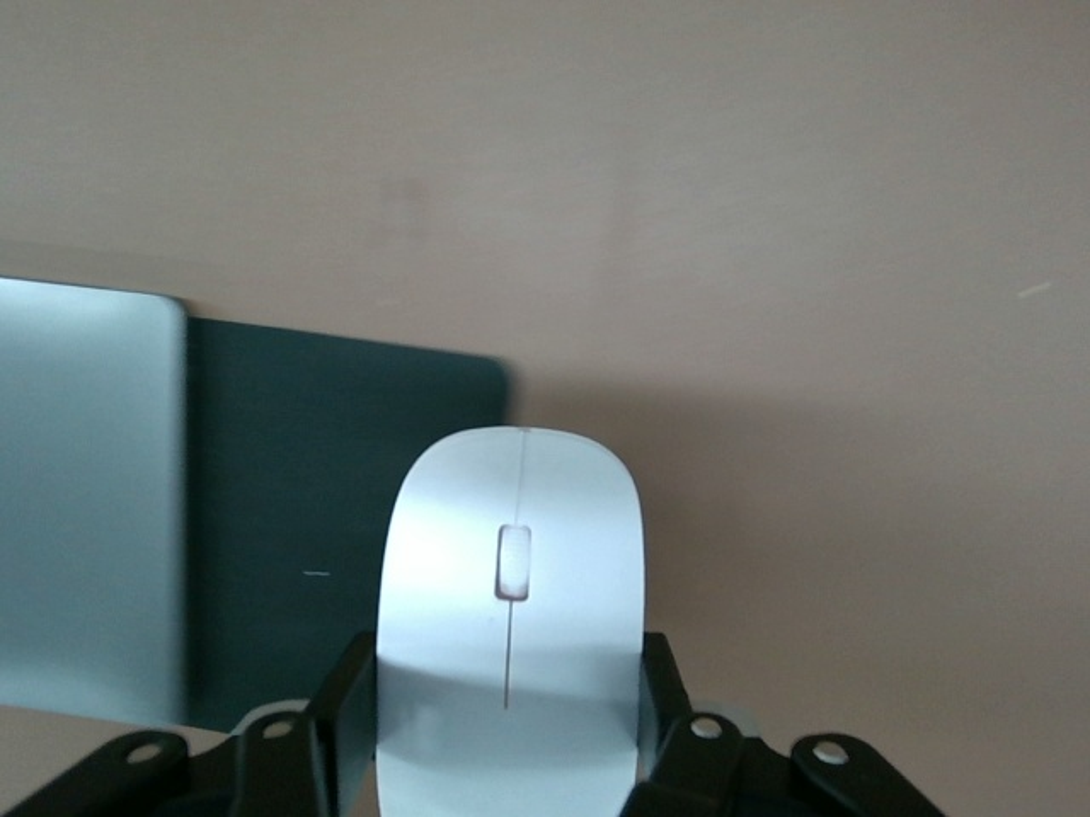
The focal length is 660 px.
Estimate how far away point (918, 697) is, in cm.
29.3
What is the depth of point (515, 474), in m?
0.153
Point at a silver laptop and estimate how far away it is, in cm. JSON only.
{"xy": [92, 358], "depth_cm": 29.2}
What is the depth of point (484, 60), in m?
0.265
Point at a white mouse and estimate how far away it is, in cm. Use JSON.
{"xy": [513, 569], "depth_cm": 14.8}
